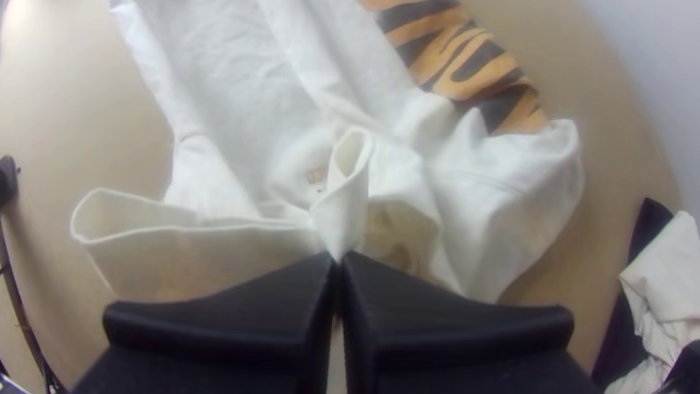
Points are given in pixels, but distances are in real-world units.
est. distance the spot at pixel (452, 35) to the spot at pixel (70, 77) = 0.37 m
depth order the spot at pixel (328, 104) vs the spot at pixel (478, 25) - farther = The spot at pixel (478, 25)
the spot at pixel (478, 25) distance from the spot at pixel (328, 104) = 0.19 m
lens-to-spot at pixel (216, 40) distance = 0.24 m
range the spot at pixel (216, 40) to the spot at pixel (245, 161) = 0.12 m
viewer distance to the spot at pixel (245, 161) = 0.22 m
